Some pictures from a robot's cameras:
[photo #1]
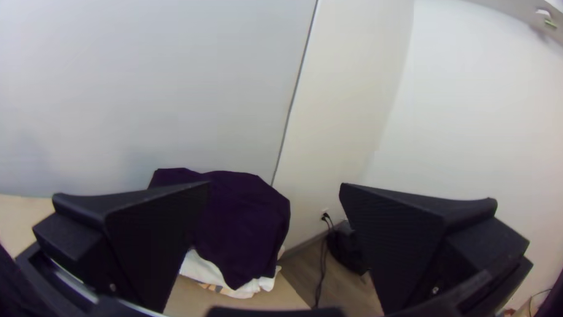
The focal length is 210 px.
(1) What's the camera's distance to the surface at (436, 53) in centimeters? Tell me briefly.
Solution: Looks like 98.3 cm.
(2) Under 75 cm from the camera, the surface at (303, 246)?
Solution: no
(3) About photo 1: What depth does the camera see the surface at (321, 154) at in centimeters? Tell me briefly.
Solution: Depth: 102.7 cm.
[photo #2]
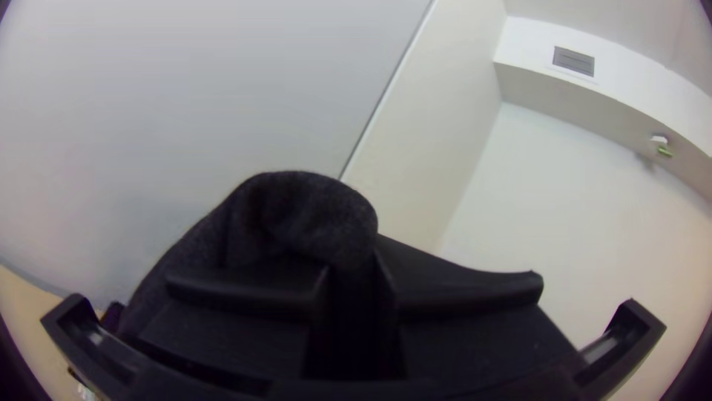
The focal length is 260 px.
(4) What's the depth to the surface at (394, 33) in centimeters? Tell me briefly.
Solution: The camera is 59.4 cm from the surface at (394, 33).
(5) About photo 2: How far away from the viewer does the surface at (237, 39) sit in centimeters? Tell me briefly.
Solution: The surface at (237, 39) sits about 36.0 cm away.
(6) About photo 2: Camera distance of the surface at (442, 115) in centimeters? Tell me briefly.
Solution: 88.8 cm or so.
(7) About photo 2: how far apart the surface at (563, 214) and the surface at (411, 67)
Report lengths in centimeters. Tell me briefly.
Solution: 111.7 cm
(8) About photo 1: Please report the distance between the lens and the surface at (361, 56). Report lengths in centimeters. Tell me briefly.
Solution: Around 86.8 cm.
